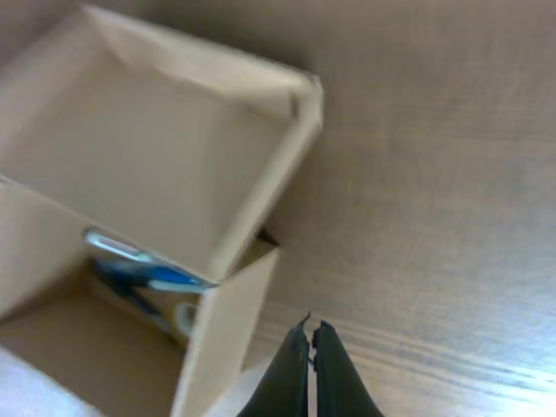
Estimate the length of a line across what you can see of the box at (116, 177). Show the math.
True size ≈ 26.7 cm
Edge pixels: (51, 376), (165, 30)
Size in pixels = √((165 − 51)² + (376 − 30)²) = 364 px
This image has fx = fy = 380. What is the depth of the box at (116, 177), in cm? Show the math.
Depth = focal length × true size / size in pixels = 380 × 26.7 / 364 = 27.9 cm
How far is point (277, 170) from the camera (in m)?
0.24
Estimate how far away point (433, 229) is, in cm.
26.0
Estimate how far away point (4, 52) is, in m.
0.36
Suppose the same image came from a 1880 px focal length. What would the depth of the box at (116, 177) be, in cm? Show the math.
Depth = focal length × true size / size in pixels = 1880 × 26.7 / 364 = 137.9 cm
